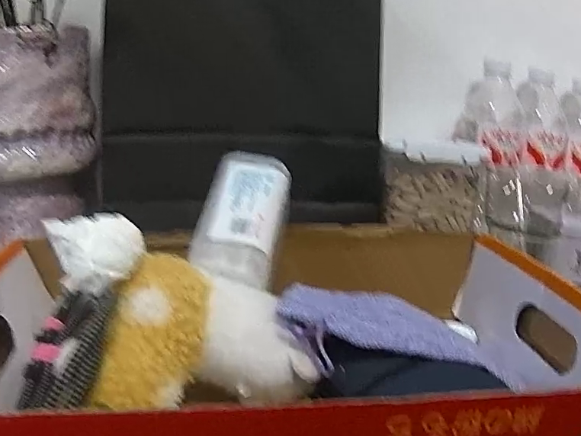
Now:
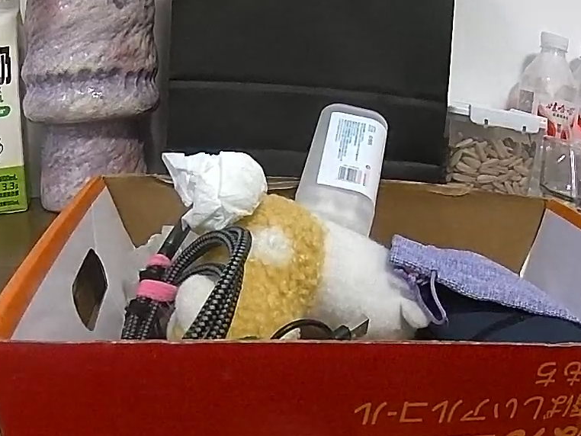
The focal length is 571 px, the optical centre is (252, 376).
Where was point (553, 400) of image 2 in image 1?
out of view
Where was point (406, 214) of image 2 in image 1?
[324, 259]
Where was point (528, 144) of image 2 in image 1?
[470, 175]
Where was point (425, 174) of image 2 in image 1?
[358, 215]
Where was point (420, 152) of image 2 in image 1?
[356, 191]
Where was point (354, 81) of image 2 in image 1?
[283, 125]
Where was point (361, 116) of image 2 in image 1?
[261, 164]
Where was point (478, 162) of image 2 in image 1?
[417, 198]
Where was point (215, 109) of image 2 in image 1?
[147, 162]
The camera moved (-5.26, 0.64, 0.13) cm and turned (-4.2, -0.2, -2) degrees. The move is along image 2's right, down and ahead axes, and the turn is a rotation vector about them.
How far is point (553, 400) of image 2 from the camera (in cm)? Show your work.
Match in image 1: out of view, so can't triangulate
Estimated depth ≈ 18.3 cm
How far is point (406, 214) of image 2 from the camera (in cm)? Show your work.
Match in image 1: (324, 259)
Lens distortion: too large to triangulate
Estimated depth ≈ 37.3 cm
